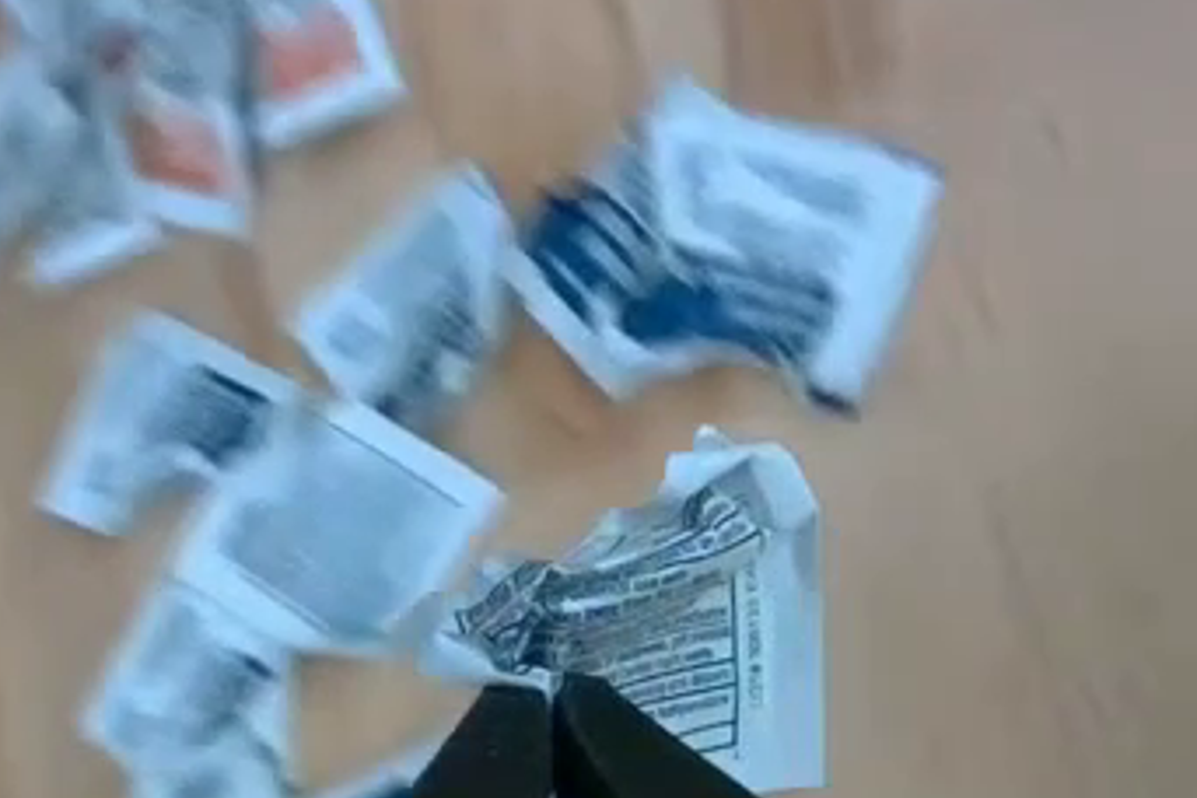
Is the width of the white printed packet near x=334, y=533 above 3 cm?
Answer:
Yes.
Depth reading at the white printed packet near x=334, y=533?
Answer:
About 22.1 cm.
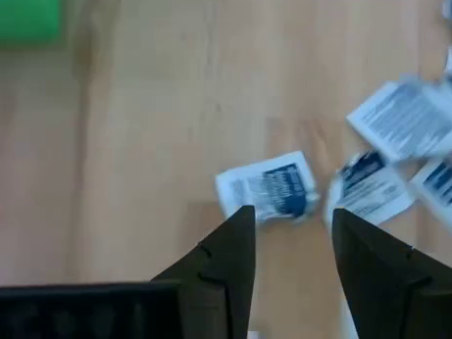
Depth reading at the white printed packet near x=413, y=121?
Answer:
About 17.6 cm.
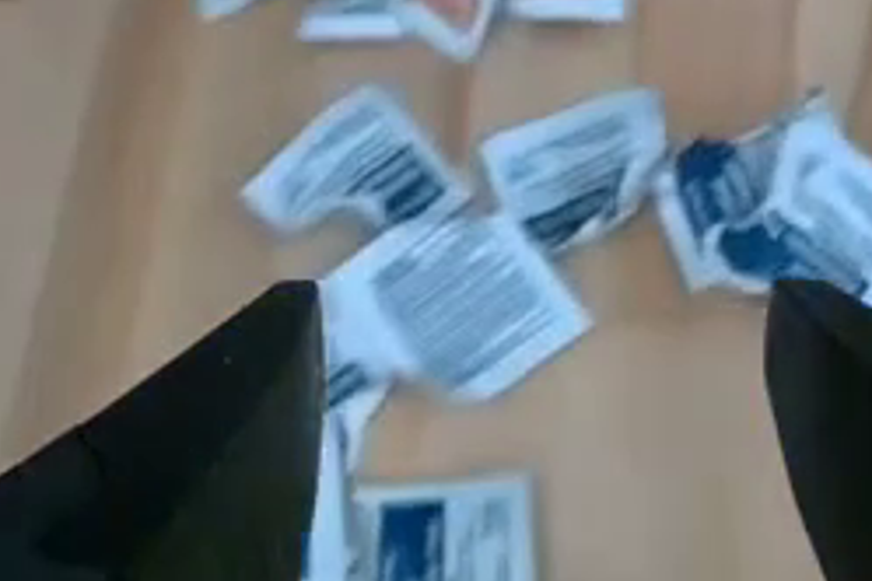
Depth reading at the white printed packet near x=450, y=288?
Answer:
About 29.6 cm.
